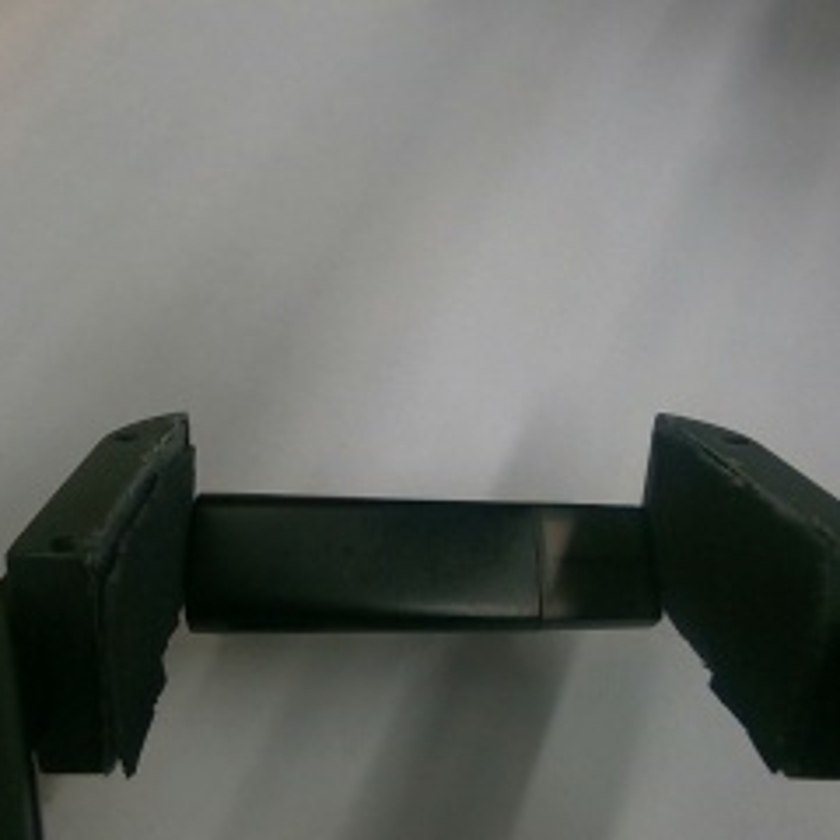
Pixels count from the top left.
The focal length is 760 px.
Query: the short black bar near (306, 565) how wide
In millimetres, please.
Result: Around 14 mm.
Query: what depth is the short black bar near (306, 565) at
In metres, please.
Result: Around 0.083 m.
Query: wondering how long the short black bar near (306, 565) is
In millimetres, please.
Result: Around 51 mm.
